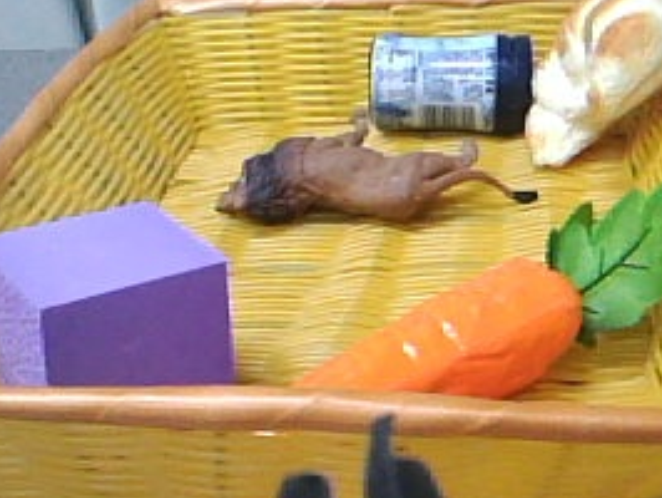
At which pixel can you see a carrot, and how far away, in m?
(456,337), 0.364 m

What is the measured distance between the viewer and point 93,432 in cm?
30.4

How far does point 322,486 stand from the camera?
0.359 feet

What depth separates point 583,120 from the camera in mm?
534

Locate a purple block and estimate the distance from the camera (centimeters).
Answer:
[105,295], 33.7 centimeters

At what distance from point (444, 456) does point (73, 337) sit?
0.11 m

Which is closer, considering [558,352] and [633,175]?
[558,352]

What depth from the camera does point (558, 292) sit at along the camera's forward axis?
1.267 feet

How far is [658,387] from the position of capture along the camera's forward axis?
1.313 feet

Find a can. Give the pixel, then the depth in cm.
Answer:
[451, 83], 59.9 cm

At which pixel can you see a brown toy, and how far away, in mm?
(344, 183), 529 mm

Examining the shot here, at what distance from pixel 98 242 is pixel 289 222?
0.603ft

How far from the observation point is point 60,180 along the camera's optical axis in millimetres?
509

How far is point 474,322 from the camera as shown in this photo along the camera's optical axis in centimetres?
36.9

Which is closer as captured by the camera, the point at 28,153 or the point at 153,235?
the point at 153,235

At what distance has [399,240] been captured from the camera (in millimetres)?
522

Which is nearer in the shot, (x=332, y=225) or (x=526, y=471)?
(x=526, y=471)

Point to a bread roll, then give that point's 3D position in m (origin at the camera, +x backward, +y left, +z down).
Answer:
(606, 68), at (-0.500, -0.112, -0.074)

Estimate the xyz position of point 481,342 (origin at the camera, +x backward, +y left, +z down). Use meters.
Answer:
(-0.365, -0.045, 0.028)

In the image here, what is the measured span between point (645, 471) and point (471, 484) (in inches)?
1.71

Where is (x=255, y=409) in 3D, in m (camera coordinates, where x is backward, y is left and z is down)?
(-0.294, 0.018, 0.038)

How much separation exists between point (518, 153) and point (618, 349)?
0.613ft
